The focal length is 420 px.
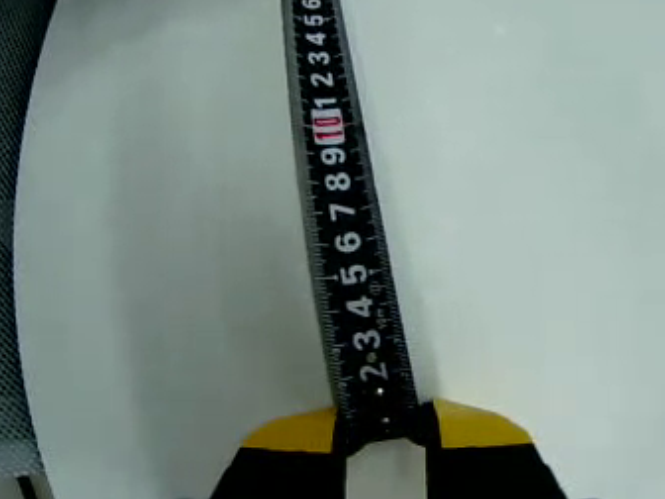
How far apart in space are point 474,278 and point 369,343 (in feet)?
0.140

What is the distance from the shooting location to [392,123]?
5.78 inches

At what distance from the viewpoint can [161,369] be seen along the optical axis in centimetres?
15.1

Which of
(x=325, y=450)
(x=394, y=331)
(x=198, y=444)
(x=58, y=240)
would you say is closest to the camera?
(x=325, y=450)

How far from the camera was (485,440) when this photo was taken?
3.34 inches

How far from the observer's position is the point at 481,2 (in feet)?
0.485

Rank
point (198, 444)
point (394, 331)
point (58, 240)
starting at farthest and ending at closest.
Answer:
point (58, 240)
point (198, 444)
point (394, 331)

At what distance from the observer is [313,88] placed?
142mm

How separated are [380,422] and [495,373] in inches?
1.70

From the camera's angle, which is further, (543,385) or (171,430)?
(171,430)

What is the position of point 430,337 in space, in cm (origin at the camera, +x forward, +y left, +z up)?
(13.4, -3.2, -3.0)

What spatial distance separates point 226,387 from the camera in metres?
0.145

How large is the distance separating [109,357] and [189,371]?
0.041m

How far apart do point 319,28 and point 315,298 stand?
0.335 ft

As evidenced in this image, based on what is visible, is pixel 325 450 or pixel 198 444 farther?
pixel 198 444

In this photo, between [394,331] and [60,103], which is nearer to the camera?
[394,331]

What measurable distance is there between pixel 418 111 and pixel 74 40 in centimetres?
20.6

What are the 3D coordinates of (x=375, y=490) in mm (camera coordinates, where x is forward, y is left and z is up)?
(129, -12, -85)

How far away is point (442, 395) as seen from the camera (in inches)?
5.16

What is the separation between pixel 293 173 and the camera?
0.151 metres

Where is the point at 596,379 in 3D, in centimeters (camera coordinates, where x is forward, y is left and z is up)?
(12.1, -9.0, -4.8)

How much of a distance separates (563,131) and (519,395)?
0.321 ft

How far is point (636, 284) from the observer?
122mm
